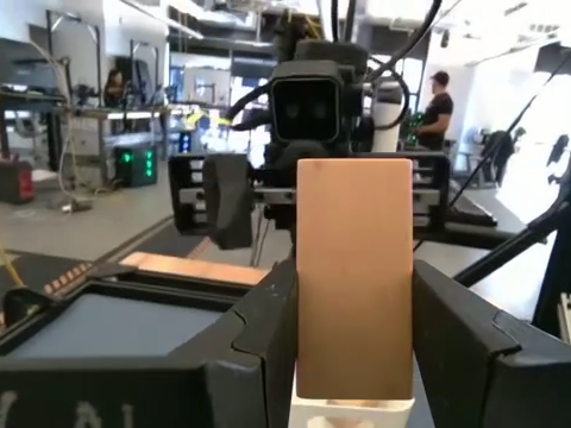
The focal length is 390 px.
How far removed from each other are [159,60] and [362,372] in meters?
5.734

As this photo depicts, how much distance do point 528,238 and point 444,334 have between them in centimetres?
55.5

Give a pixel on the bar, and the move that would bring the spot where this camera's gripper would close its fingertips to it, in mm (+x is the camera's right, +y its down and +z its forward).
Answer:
(355, 279), offset (0, -3, -11)

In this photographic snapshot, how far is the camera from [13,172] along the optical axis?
147.97 inches

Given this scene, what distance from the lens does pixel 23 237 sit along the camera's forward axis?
3098 millimetres

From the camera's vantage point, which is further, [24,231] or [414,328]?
[24,231]

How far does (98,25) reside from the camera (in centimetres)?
473.8

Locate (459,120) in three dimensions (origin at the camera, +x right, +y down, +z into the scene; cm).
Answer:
(232.9, -124.6, 497.7)

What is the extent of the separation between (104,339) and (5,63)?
14.438 feet

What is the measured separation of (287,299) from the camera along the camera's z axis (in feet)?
0.270

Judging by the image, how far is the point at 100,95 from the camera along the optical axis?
4703 millimetres

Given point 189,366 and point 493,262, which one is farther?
point 493,262

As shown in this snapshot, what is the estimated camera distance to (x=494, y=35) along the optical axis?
4.708 m

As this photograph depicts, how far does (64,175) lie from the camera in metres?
4.529

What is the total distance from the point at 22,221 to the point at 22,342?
349.2 cm

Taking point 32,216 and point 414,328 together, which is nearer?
point 414,328

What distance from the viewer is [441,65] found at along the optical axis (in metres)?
4.899

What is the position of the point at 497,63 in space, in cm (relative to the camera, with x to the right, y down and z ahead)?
(275.9, -195.6, 479.3)
